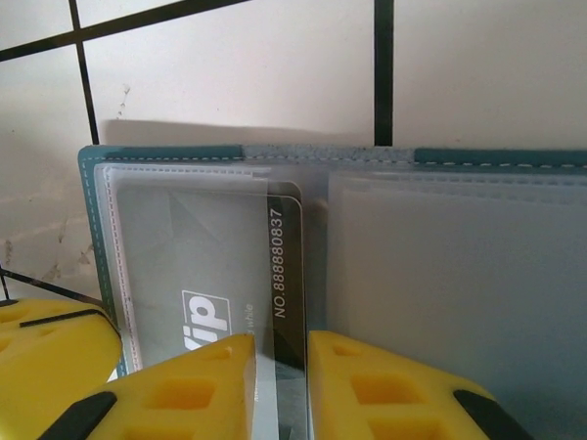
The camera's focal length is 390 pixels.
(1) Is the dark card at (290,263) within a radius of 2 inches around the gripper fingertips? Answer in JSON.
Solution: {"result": true}
